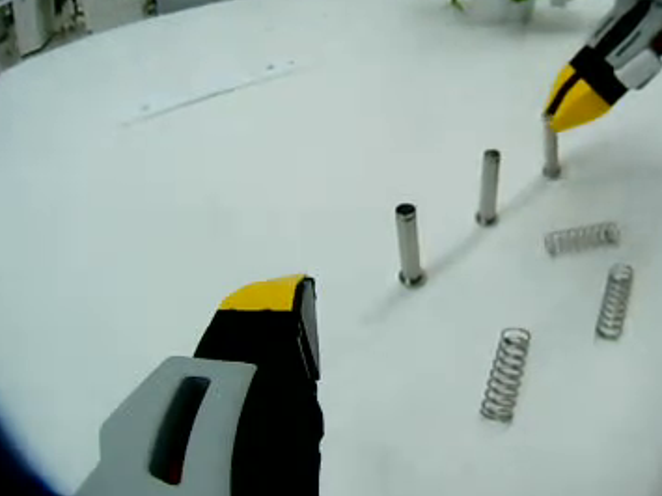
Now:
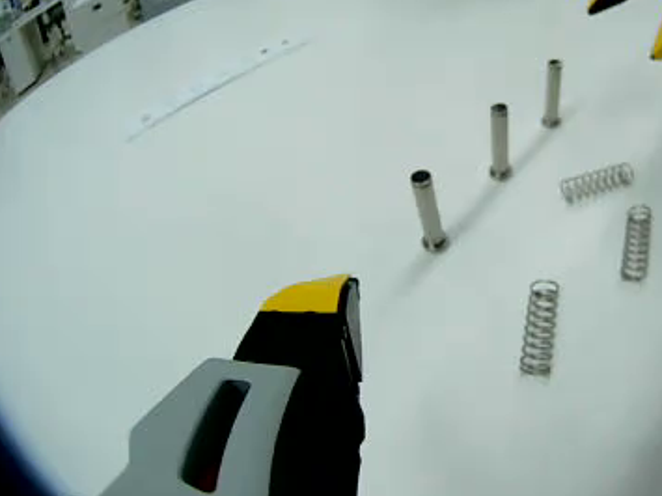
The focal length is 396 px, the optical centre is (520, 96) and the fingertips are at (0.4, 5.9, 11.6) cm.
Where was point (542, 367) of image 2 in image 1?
[503, 413]
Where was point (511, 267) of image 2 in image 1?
[485, 312]
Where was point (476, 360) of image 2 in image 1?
[440, 399]
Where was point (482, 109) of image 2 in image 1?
[476, 152]
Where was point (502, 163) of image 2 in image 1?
[489, 209]
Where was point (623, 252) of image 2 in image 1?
[600, 310]
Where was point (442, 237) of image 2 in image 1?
[420, 274]
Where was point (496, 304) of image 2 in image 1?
[465, 347]
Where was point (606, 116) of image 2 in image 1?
[600, 174]
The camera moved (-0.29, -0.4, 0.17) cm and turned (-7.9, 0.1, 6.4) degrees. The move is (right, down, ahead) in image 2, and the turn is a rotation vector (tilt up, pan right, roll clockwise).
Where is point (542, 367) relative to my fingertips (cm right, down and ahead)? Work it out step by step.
Match in image 1: (503, 413)
Lens distortion: too large to triangulate
Depth by eye ≈ 16.5 cm
Right of the camera ≈ 1.1 cm
Down from the camera ≈ 13.6 cm
From the fingertips = (right, down, depth) - fingertips = (1.1, 13.6, 16.5) - (0.4, 5.9, 11.6) = (0.7, 7.7, 4.9) cm
Is that point where the fingertips would close? no
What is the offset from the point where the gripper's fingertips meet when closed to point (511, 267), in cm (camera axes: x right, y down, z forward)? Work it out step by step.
Match in image 1: (485, 312)
Lens distortion: too large to triangulate
Depth by eye ≈ 21.9 cm
Right of the camera ≈ -0.5 cm
Down from the camera ≈ 10.1 cm
From the fingertips = (right, down, depth) - fingertips = (-0.5, 10.1, 21.9) - (0.4, 5.9, 11.6) = (-0.9, 4.2, 10.3) cm
Is that point where the fingertips would close? no
